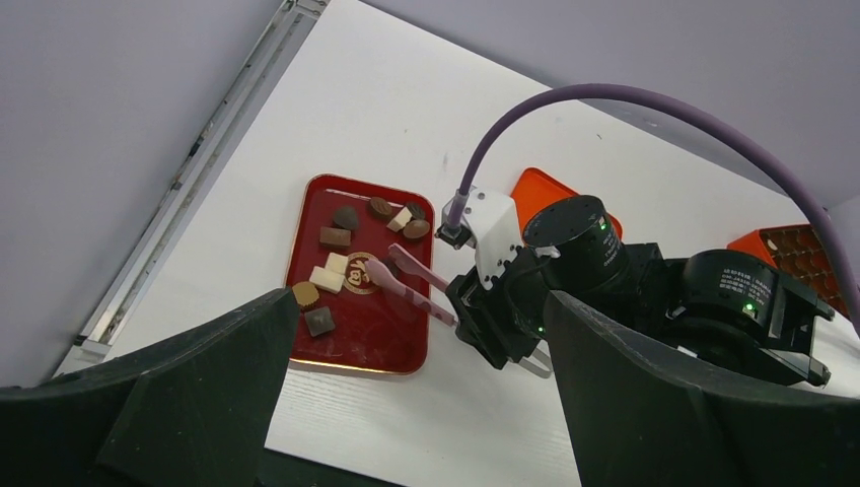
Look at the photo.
Vertical direction in the photo, the chocolate at pixel x=336, y=237 to the red tray at pixel x=377, y=339: down.
Direction to move the gripper sideways, away from the chocolate at pixel x=336, y=237: right.
In the image, the sideways direction away from the red tray at pixel x=377, y=339 for the gripper is right.
